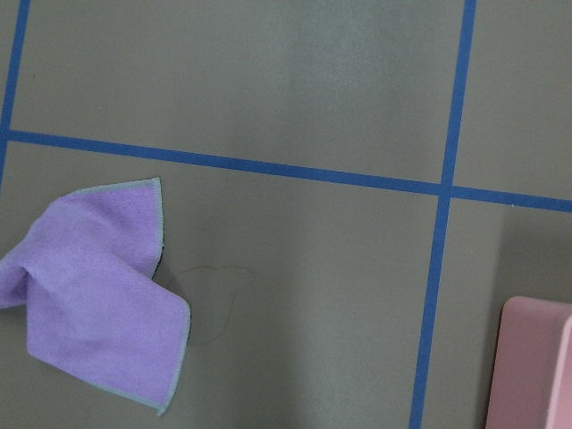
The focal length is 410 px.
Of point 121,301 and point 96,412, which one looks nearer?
point 121,301

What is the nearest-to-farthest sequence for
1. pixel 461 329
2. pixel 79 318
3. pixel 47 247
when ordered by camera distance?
pixel 47 247
pixel 79 318
pixel 461 329

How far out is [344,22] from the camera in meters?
0.364

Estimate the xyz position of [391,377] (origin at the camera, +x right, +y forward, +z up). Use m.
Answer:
(0.090, 0.355, -0.141)

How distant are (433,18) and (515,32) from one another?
7.0 centimetres

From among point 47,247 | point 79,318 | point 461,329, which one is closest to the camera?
point 47,247

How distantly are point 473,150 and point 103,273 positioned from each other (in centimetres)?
32.2

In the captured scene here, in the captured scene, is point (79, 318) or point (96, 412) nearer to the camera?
point (79, 318)

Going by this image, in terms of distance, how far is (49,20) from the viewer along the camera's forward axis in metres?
0.380

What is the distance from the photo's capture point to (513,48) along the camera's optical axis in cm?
35.5

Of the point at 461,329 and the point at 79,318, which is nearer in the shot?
the point at 79,318

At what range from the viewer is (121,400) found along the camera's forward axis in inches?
14.63

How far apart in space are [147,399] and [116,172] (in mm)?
206

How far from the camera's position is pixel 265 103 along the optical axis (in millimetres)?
367

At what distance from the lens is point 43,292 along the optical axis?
33.3 cm

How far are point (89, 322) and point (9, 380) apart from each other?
0.399 ft

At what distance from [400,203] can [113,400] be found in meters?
0.312

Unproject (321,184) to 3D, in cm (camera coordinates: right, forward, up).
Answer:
(3.0, 36.2, 2.5)

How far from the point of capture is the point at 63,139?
37.8 cm

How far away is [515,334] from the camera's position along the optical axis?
0.313m

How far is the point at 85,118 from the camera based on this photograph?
37.7 cm

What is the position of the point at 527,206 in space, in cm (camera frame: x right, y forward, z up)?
(20.4, 35.1, 0.5)

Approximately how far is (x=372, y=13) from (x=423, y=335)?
283 millimetres
